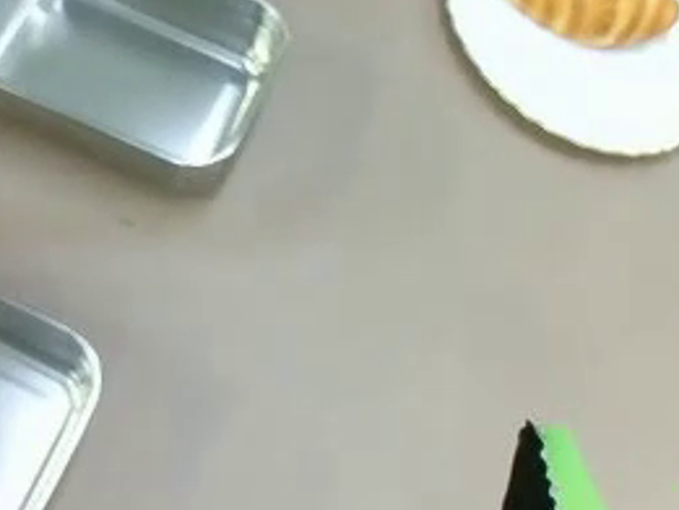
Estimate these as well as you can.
quick q: the surface at <118, 282> under 400 mm from the cam?
Answer:
Nope.
quick q: the surface at <199, 430> under 1000 mm from the cam?
Answer:
Yep.
quick q: the surface at <427, 290> under 300 mm from the cam?
Answer:
Nope.
